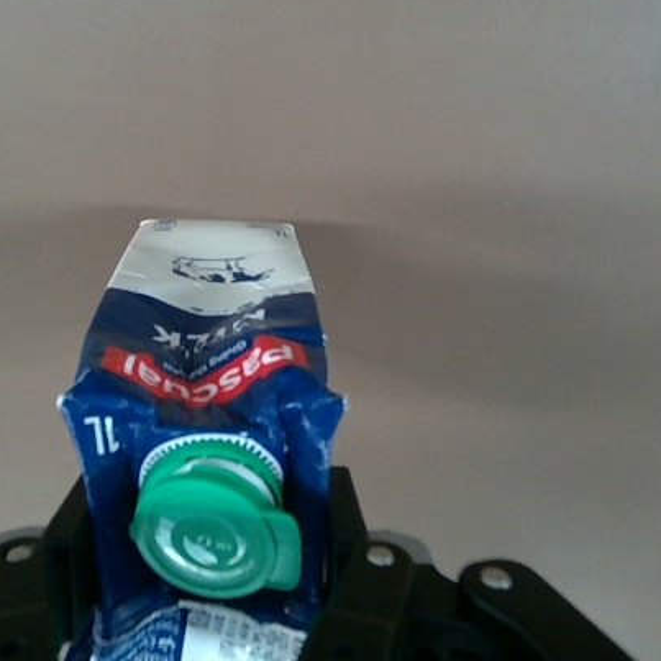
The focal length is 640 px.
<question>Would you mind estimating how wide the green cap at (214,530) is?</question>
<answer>3.1 cm</answer>
